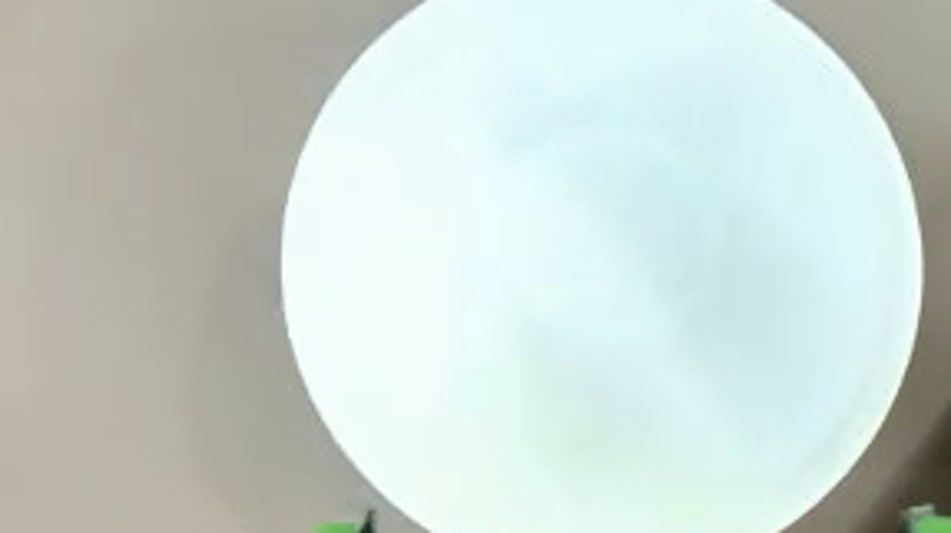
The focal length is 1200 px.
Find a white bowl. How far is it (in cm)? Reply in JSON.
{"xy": [601, 246], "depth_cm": 20.2}
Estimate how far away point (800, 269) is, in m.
0.199
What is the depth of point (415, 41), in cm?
19.7
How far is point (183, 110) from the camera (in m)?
0.258
